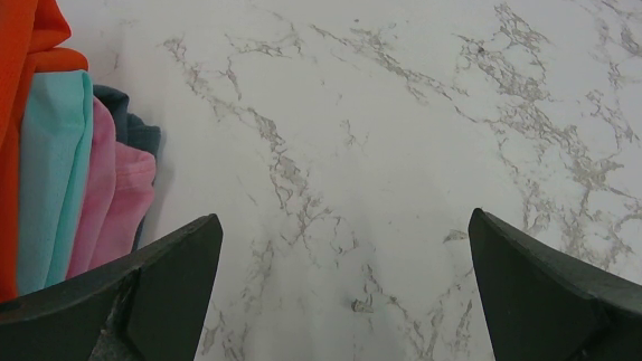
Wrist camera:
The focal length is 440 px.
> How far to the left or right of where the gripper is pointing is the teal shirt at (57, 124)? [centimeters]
left: 11.7cm
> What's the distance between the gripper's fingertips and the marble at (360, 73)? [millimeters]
160mm
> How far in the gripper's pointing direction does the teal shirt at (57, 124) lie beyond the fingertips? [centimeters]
4.7cm
